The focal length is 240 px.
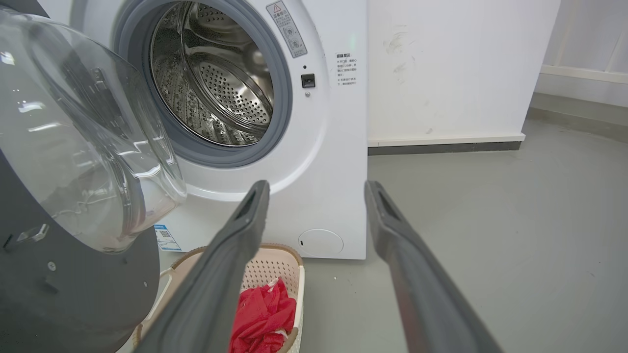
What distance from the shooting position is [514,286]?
55.4cm

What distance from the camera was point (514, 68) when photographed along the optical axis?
84.7cm

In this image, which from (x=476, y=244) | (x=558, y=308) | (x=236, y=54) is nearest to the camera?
(x=558, y=308)

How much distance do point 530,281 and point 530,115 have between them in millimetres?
1085

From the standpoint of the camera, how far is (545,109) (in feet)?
3.881

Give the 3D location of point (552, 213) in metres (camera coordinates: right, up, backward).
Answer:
(0.738, -0.118, -0.710)

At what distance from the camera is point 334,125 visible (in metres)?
0.427

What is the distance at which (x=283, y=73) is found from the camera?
0.407 m

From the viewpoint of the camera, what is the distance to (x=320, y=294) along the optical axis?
23.68 inches

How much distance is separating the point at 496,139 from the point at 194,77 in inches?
46.70

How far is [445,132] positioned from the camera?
100.9cm

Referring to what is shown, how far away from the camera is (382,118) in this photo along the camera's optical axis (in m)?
1.014

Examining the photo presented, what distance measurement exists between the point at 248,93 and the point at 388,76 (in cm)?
52.7

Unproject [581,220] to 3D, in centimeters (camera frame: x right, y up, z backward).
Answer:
(80.0, -13.4, -67.5)

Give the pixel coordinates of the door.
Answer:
(98, 144)

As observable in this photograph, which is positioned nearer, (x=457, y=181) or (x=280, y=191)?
(x=280, y=191)

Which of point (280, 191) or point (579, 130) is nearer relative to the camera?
point (280, 191)

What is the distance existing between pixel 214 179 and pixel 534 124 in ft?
4.910
